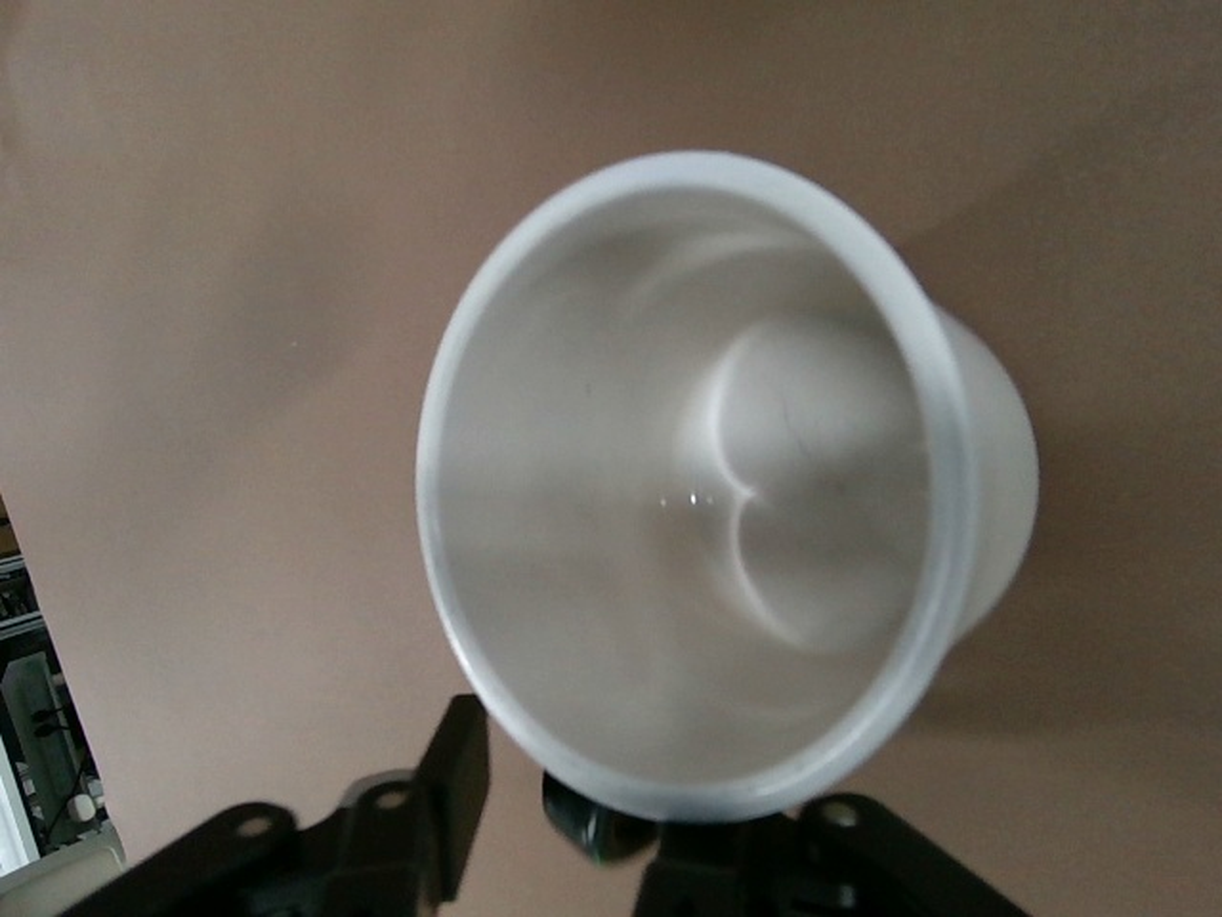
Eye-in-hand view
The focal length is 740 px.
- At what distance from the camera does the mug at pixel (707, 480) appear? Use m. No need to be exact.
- ~0.18 m
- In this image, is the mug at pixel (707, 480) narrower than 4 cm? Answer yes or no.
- no
